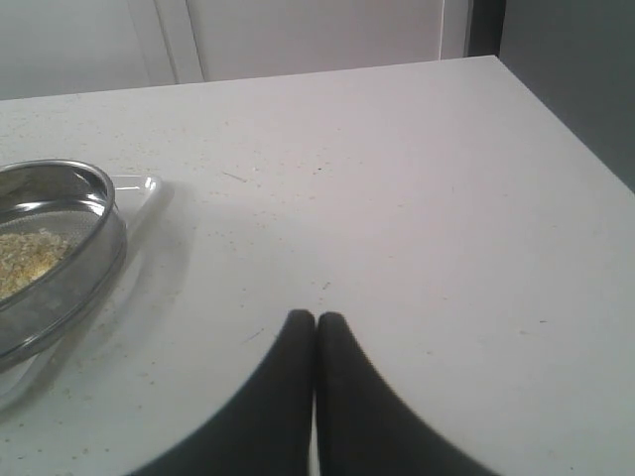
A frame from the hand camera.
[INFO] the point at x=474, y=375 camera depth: 28.3 cm
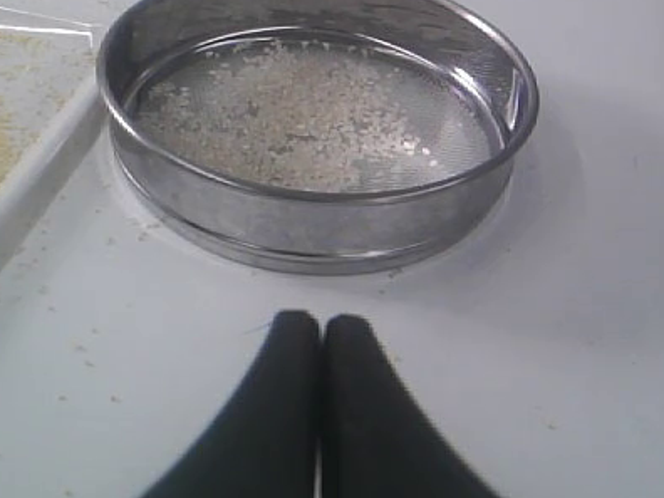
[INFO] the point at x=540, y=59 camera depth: 49.7 cm
